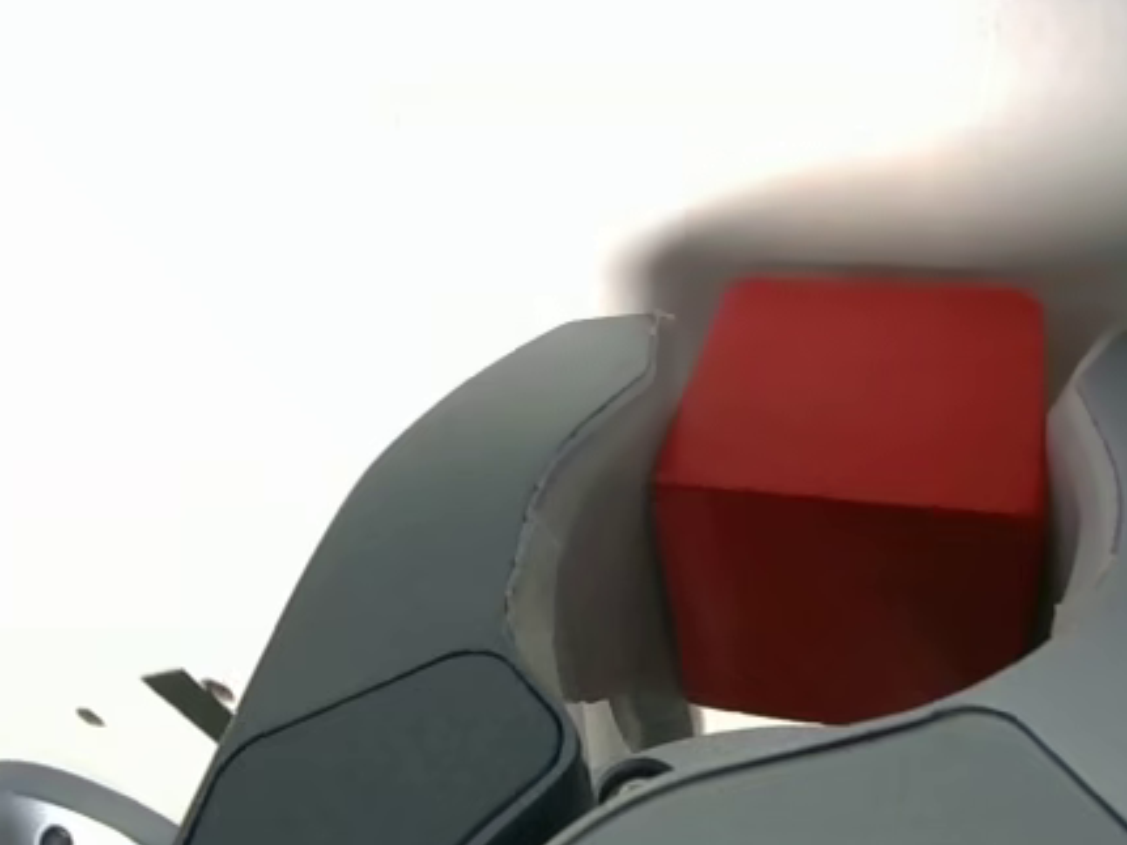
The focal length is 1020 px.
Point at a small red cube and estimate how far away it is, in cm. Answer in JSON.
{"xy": [853, 482], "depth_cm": 10.1}
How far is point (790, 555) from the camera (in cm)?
10.5
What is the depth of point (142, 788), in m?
0.324
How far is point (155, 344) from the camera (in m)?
0.186
